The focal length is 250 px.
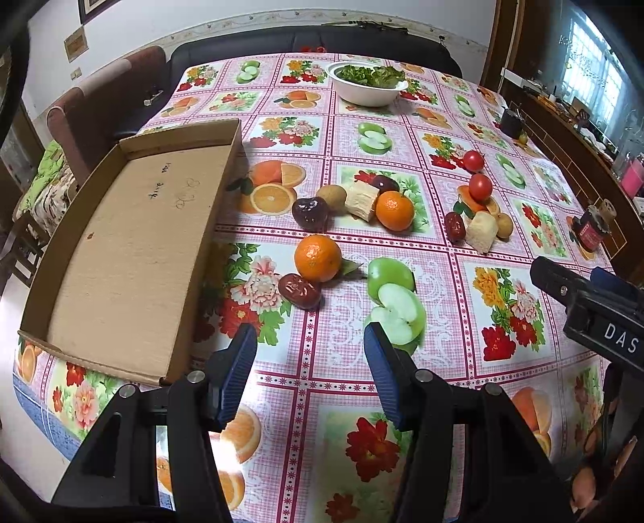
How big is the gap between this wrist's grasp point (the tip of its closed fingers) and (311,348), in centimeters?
3.7

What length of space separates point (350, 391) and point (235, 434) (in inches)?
3.11

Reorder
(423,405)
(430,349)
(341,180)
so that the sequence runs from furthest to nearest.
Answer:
1. (341,180)
2. (430,349)
3. (423,405)

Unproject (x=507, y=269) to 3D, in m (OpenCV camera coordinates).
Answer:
(0.200, 0.006, 0.193)

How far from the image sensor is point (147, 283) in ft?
0.582

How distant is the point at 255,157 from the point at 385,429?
301mm

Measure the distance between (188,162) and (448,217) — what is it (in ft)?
0.998

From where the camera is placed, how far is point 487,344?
15.3cm

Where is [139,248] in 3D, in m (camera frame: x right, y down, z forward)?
(-0.162, -0.015, 0.196)

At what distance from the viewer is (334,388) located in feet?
0.473

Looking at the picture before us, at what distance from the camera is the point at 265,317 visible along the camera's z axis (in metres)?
0.172

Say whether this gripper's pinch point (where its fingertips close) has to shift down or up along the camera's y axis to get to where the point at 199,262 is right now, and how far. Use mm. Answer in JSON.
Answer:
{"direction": "up", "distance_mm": 35}

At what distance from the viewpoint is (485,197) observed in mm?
231

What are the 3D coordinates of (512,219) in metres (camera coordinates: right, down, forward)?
(0.256, -0.056, 0.232)

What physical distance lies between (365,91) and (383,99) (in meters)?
0.038

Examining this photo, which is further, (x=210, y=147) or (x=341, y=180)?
(x=210, y=147)

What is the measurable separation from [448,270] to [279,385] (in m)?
0.165

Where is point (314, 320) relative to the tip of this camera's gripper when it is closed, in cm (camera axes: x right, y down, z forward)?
(0.4, 0.5, 4.1)

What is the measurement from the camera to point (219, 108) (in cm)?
36.0

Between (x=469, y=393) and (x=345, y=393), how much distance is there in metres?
0.091

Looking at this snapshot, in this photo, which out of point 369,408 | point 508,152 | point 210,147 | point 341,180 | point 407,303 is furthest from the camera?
point 508,152

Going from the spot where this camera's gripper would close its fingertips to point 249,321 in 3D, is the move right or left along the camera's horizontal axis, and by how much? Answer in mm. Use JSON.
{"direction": "left", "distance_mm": 42}

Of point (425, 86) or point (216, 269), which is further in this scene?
point (425, 86)

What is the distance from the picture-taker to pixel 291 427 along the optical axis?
0.128 m

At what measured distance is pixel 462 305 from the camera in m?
0.175

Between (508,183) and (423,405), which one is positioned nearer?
(423,405)

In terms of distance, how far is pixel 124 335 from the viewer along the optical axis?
0.151 m
